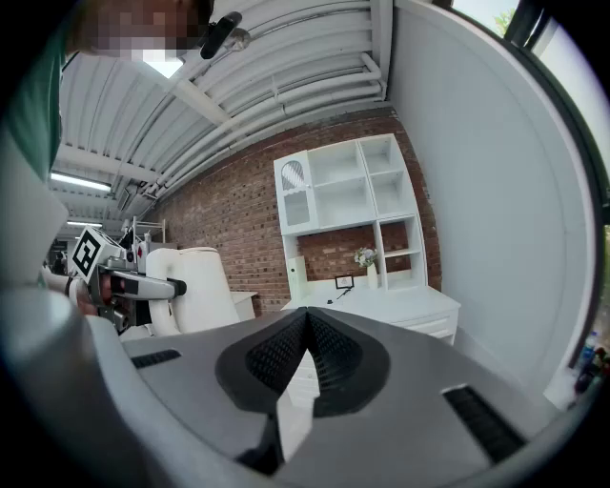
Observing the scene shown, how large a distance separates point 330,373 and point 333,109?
81.02 inches

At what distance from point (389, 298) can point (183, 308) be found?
0.991 meters

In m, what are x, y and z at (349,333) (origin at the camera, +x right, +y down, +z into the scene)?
(0.022, 0.047, 0.063)

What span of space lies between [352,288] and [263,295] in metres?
0.982

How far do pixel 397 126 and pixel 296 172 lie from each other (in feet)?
4.199

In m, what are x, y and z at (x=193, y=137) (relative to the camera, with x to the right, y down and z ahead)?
(-1.769, -1.603, 1.648)

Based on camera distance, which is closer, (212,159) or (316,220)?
(316,220)

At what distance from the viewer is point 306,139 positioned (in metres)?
1.478

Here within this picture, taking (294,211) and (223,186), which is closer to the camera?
(294,211)

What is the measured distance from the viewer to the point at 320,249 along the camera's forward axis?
1.374m

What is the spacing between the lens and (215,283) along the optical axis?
0.266m

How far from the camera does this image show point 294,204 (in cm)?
111.3

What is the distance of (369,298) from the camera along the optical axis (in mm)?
872

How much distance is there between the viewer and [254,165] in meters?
1.670

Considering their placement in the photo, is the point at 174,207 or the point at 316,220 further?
the point at 174,207

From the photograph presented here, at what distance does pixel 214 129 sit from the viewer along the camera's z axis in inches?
63.82

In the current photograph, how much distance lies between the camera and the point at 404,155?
1.165 m

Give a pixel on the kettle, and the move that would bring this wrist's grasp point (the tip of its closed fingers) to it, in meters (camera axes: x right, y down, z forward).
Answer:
(195, 286), offset (-0.203, 0.037, 0.122)
